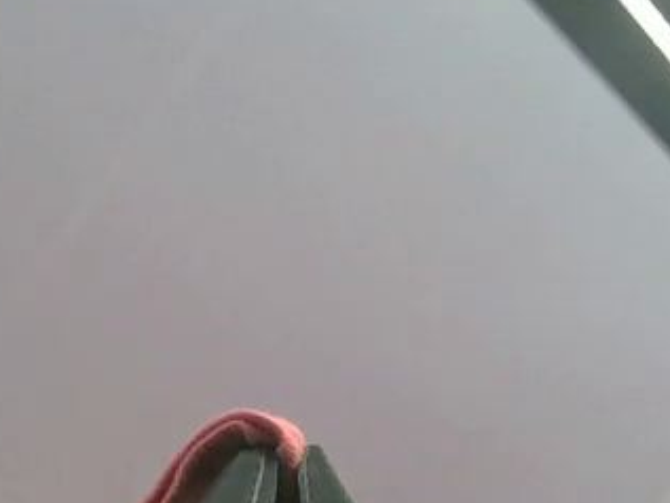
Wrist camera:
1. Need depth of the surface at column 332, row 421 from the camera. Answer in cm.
Approximately 94.4 cm.
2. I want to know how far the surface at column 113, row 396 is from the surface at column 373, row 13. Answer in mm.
Approximately 464 mm.
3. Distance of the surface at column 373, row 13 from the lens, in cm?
Approximately 82.1 cm.
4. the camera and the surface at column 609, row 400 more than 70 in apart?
No.
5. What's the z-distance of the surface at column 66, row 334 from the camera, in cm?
Approximately 82.4 cm.
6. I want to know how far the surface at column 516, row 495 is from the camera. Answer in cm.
Approximately 104.2 cm.
